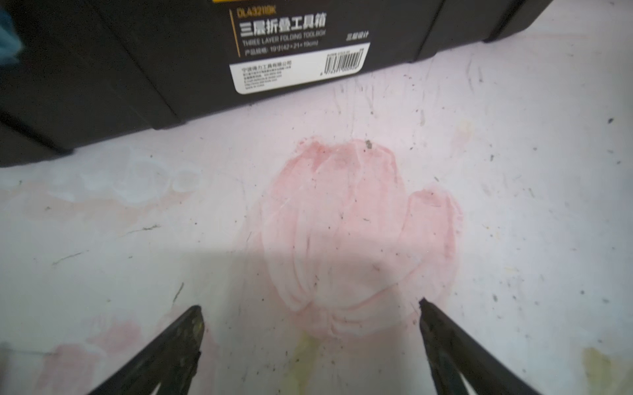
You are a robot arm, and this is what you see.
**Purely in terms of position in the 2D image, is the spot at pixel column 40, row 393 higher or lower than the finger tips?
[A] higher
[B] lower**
[B] lower

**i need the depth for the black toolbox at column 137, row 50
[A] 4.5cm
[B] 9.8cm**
[B] 9.8cm

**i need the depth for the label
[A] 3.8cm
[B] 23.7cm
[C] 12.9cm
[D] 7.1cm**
[C] 12.9cm

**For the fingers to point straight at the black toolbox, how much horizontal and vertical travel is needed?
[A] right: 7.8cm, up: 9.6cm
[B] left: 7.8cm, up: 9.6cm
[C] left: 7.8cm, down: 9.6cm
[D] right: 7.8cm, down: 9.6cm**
[B] left: 7.8cm, up: 9.6cm

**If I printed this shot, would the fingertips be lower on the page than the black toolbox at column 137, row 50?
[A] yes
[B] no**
[A] yes

